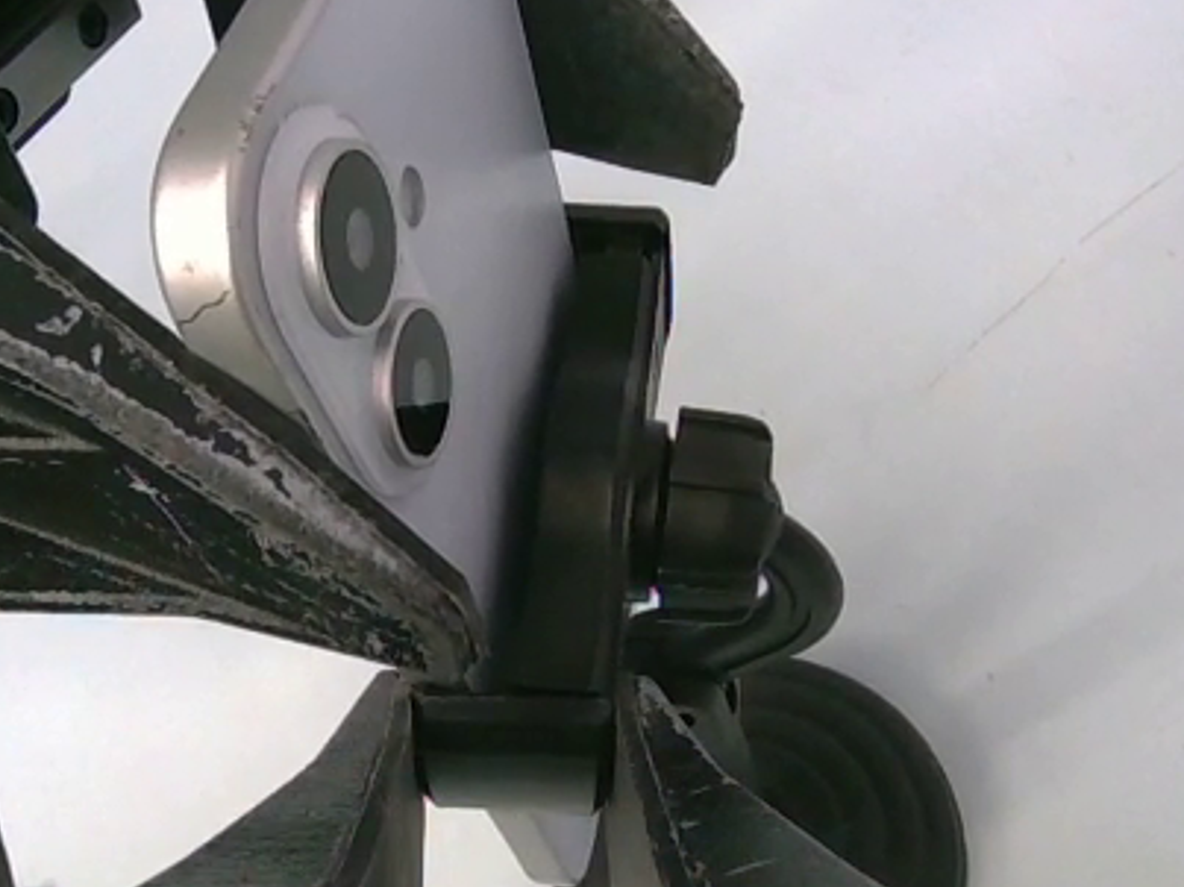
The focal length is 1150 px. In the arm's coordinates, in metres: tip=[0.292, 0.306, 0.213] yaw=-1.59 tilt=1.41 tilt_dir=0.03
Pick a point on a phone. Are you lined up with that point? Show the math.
Phone: pixel (356, 201)
Going straight down, the gripper lands at: (521, 700)
Offset right in the picture ≈ 0.007 m (measured parallel to the ground, though from here the point appears left of the landing spot)
Offset up in the picture ≈ 0.015 m
Picture right, in the arm's axes = (cos(yaw), sin(yaw)) = (cos(-1.59), sin(-1.59)) = (-0.019, -1.000)
Picture up, in the arm's axes = (-sin(yaw), cos(yaw)) = (1.000, -0.019)
Move = offset right · picture right + offset up · picture up = 0.007 · (-0.019, -1.000) + 0.015 · (1.000, -0.019) = (0.015, -0.007) m
Target = tip + move = (0.292, 0.306) + (0.015, -0.007) = (0.307, 0.299) m
Distance to move = √(0.015² + (-0.007)²) = 0.017 m
Lined up (within 0.02 m)? 0.017 < 0.02, so yes
